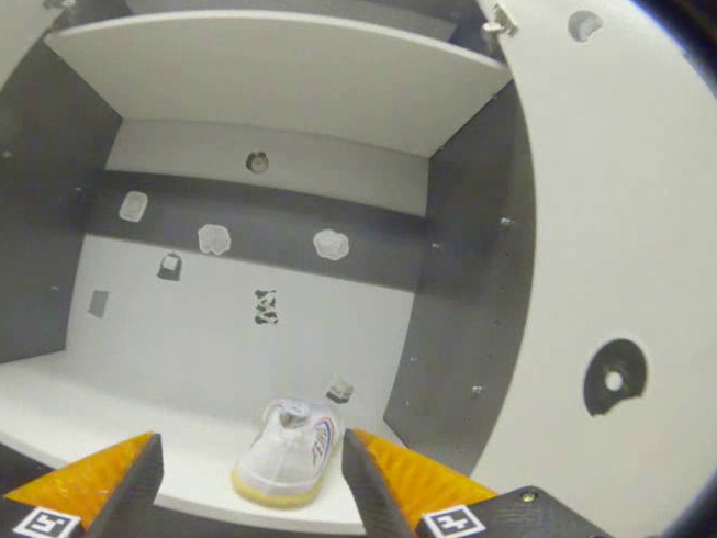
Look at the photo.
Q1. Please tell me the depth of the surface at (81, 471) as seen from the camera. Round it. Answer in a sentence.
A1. I'd say 0.07 metres.

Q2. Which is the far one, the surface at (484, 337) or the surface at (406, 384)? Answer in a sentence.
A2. It would be the surface at (406, 384).

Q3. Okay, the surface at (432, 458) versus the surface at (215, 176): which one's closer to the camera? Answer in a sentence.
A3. That would be the surface at (432, 458).

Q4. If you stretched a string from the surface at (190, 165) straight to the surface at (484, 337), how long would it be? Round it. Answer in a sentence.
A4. I'd say 0.45 metres.

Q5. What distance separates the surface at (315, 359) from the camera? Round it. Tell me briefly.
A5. Looks like 0.45 metres.

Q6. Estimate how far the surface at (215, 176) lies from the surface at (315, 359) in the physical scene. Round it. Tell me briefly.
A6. Just about 0.32 metres.

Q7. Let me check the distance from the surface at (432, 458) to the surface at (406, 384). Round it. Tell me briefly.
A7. Close to 0.14 metres.

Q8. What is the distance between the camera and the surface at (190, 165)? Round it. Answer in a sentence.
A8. That's 0.44 metres.

